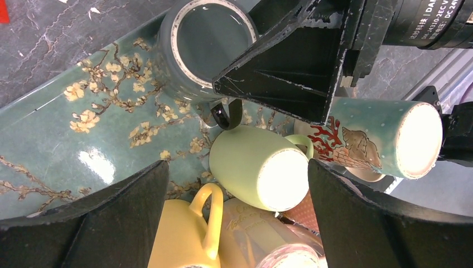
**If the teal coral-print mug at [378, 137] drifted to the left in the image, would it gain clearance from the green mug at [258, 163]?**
no

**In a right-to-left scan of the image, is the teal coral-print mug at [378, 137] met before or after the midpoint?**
before

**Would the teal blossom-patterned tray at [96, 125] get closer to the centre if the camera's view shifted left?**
yes

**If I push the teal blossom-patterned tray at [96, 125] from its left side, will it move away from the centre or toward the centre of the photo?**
toward the centre

